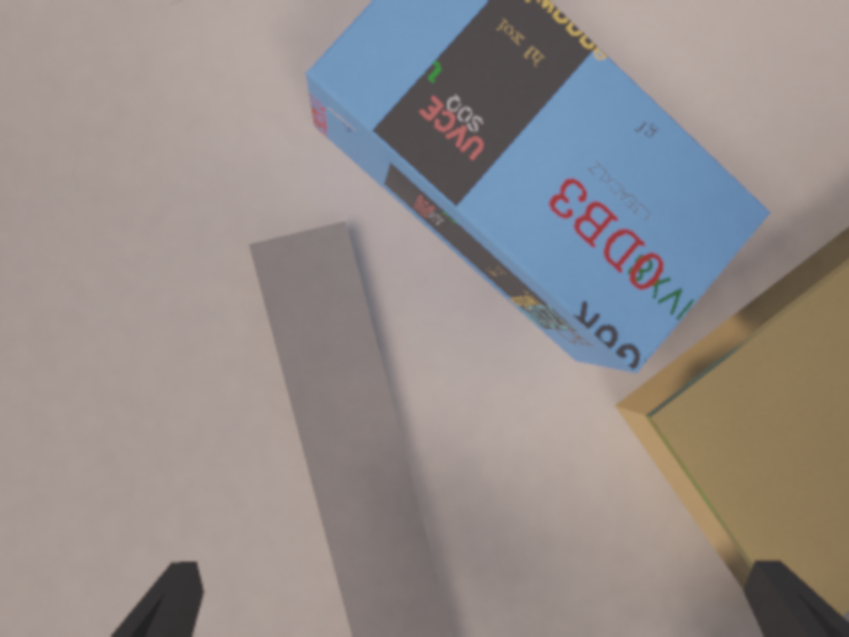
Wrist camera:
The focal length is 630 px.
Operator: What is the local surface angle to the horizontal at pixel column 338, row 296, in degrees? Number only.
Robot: 0
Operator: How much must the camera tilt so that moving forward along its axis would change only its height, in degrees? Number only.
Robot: 7
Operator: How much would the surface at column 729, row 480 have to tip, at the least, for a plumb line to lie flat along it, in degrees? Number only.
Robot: 90
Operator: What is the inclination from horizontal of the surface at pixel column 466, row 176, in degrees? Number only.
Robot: 0
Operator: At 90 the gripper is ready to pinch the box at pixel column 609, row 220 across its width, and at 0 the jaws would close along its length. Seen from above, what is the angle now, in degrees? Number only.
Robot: 41
